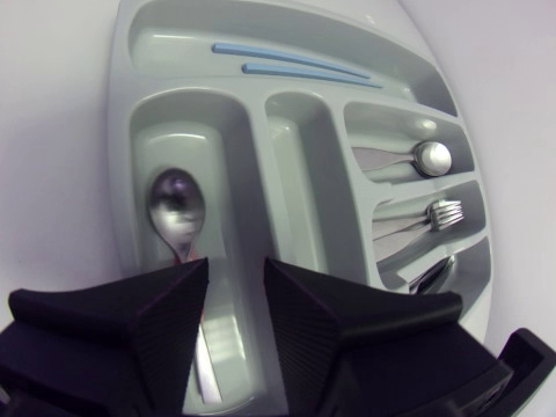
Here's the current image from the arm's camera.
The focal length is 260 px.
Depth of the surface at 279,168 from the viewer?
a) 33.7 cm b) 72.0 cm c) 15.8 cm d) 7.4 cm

c)

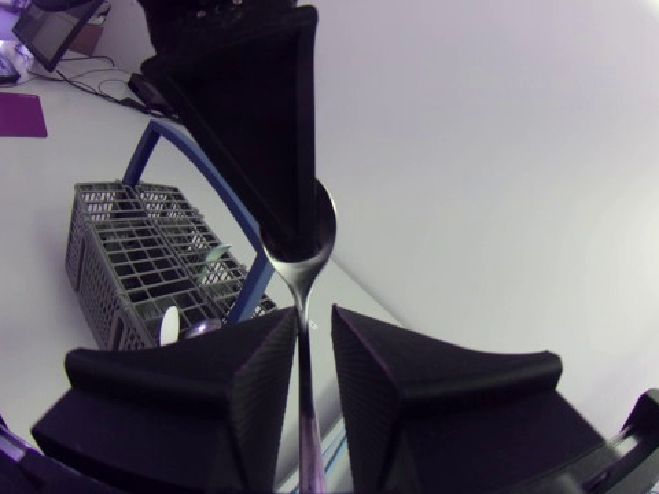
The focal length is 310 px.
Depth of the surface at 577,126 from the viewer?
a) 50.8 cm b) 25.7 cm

a)

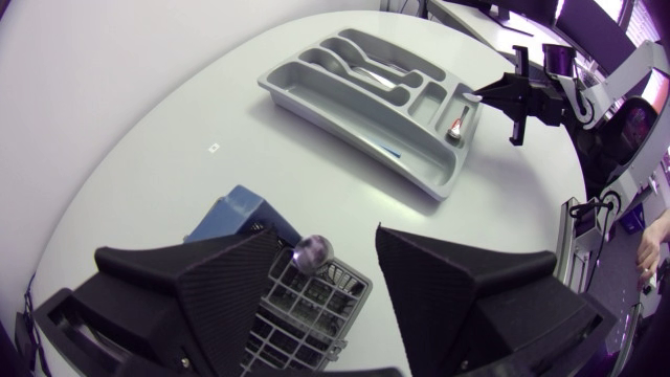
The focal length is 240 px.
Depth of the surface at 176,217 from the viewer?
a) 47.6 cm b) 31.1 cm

b)

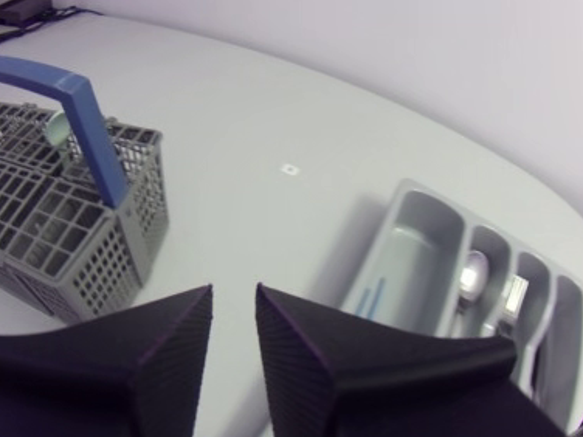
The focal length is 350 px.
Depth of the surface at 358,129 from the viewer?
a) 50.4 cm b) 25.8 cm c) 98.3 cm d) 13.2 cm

a)

